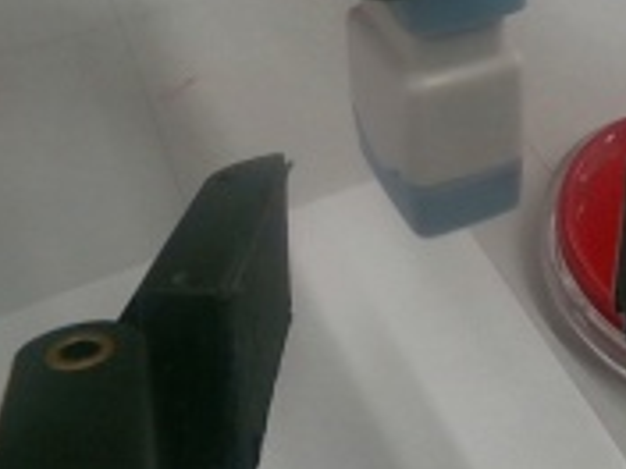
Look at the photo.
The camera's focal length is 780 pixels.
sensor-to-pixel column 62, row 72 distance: 24.2 centimetres
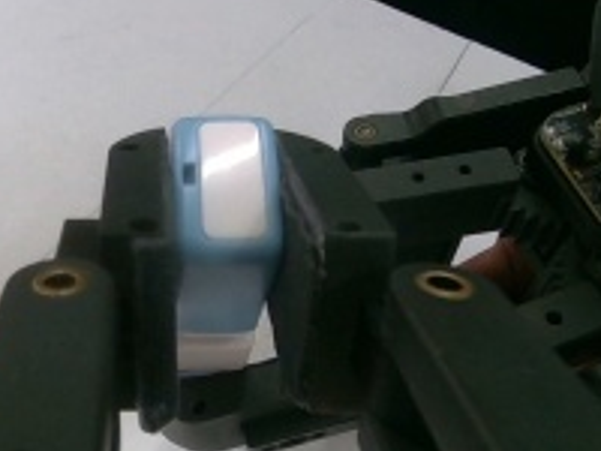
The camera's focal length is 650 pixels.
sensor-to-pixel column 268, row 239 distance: 9.7 centimetres
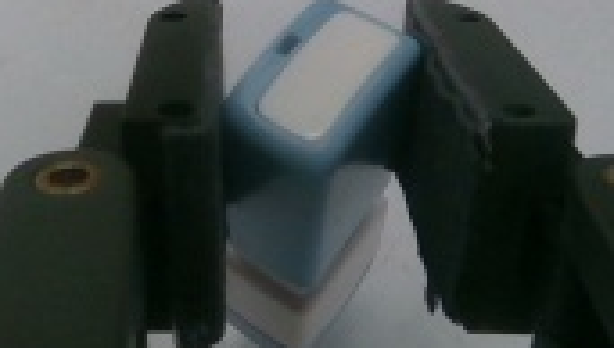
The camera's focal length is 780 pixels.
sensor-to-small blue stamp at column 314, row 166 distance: 9.5 centimetres
